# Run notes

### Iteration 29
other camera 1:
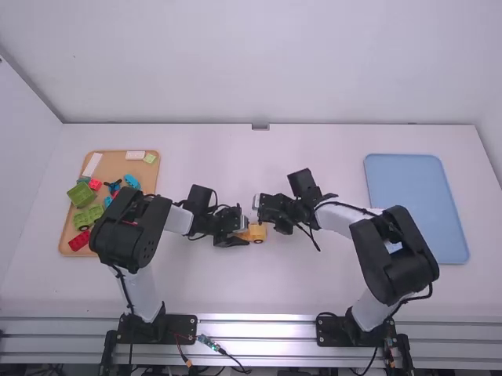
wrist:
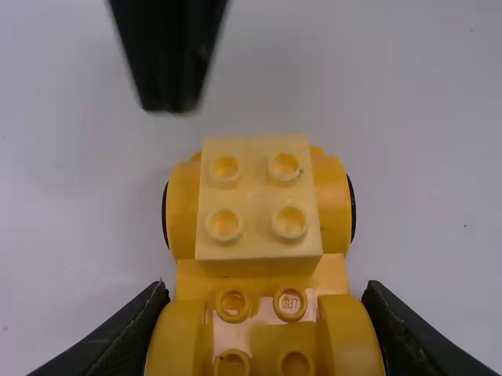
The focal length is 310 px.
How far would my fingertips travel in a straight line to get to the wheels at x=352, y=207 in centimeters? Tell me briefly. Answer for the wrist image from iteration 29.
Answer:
It's 4.2 cm.

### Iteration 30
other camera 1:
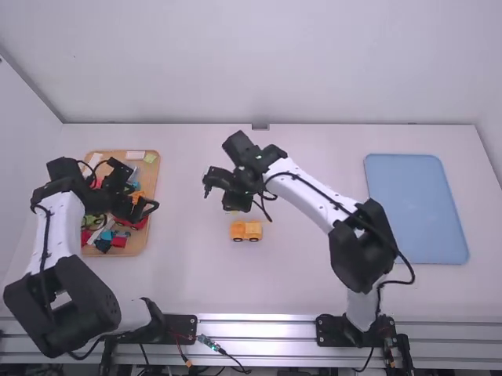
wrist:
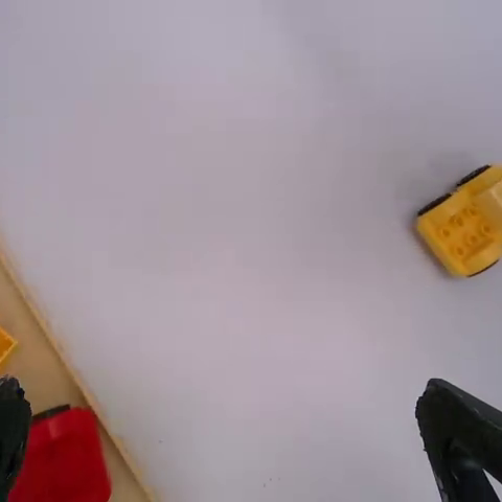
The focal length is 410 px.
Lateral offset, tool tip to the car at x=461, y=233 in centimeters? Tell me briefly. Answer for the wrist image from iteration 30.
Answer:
Roughly 18.2 cm right.
